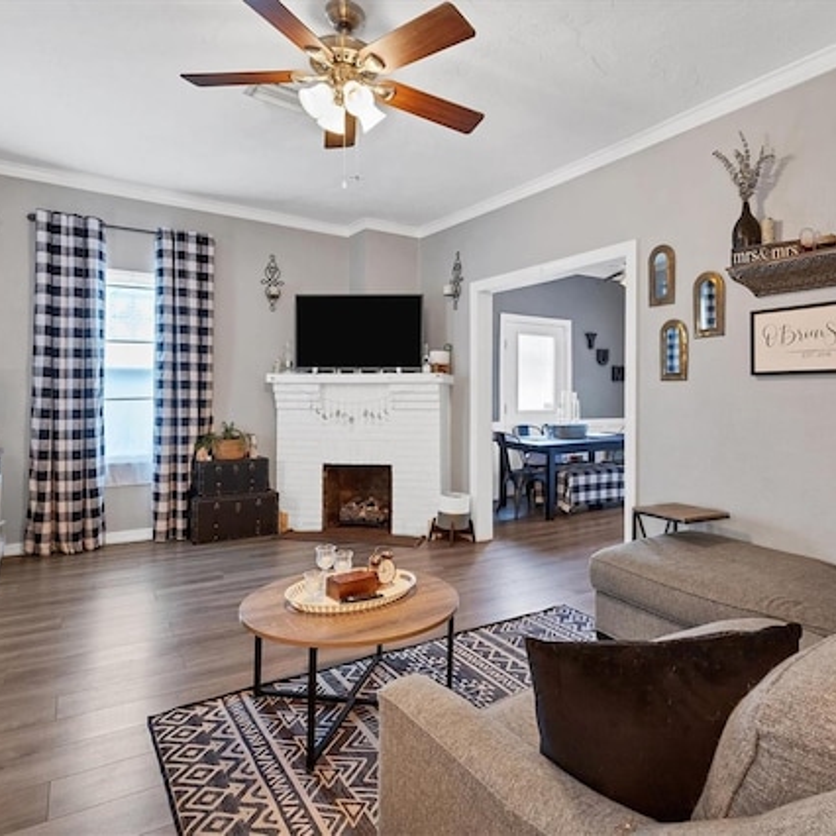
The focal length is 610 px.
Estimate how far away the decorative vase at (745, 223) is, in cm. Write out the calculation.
Endpoints: (747, 201), (746, 250)
Physical span ≈ 24.7 cm
Span in the image = √((747 − 746)² + (250 − 201)²) = 49 px
Depth = focal length × physical span ÷ span in the image = 610 × 24.7 ÷ 49 = 307.5 cm
